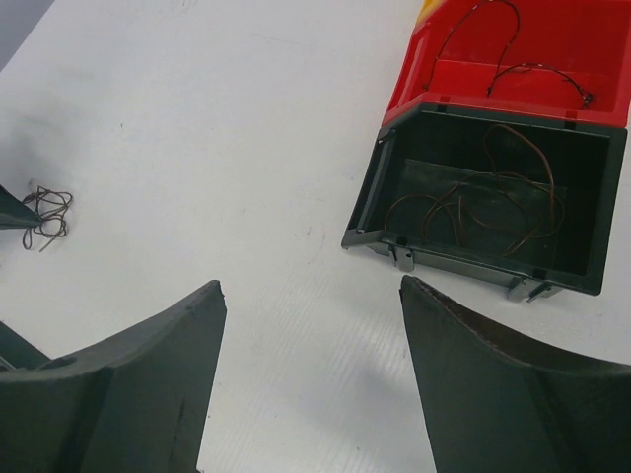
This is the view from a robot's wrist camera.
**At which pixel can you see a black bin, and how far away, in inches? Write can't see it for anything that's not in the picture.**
[367, 197], 13.4 inches

